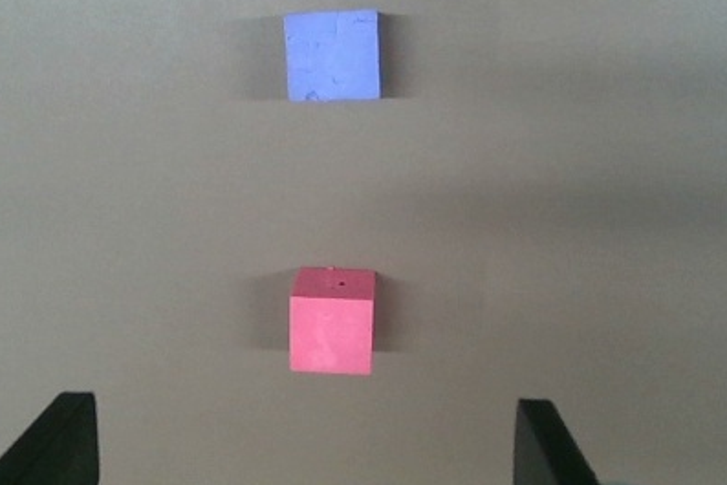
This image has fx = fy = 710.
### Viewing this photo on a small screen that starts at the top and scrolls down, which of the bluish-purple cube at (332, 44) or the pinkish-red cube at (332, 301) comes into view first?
the bluish-purple cube

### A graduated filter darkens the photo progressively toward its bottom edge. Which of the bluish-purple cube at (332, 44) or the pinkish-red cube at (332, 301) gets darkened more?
the pinkish-red cube

